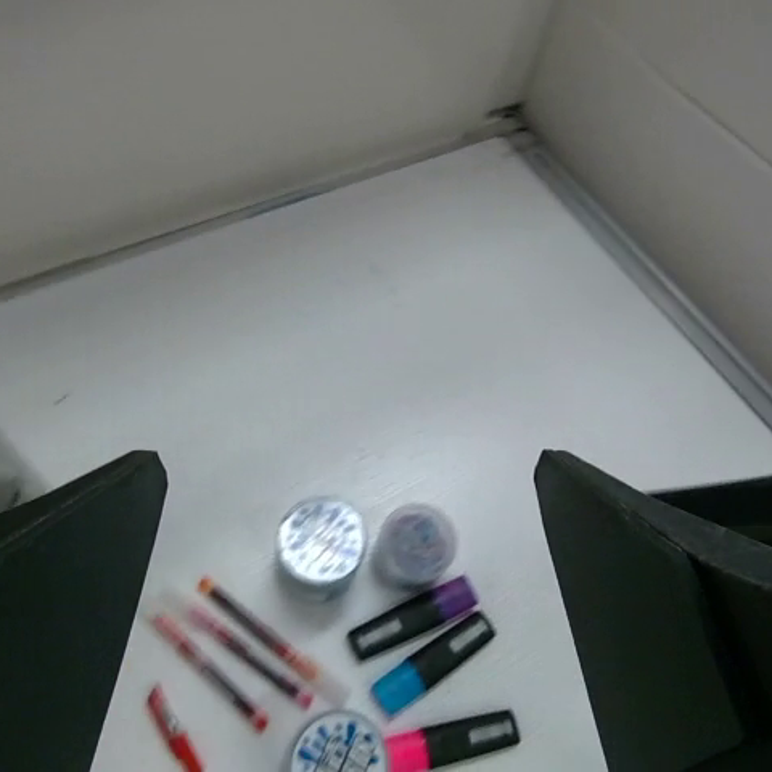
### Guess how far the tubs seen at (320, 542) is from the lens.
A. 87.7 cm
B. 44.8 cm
B

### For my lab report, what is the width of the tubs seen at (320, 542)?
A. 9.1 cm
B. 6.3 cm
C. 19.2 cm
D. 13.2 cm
B

